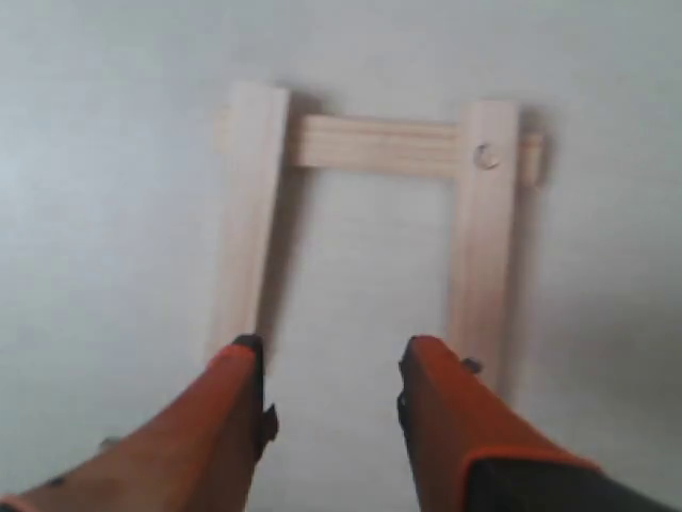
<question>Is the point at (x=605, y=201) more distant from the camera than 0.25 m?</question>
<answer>no</answer>
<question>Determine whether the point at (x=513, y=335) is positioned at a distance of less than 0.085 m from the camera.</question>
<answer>no</answer>
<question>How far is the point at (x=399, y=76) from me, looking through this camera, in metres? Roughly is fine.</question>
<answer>approx. 0.18 m</answer>
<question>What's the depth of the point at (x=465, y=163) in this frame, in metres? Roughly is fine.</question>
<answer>approx. 0.17 m</answer>
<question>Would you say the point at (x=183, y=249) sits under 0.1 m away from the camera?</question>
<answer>no</answer>
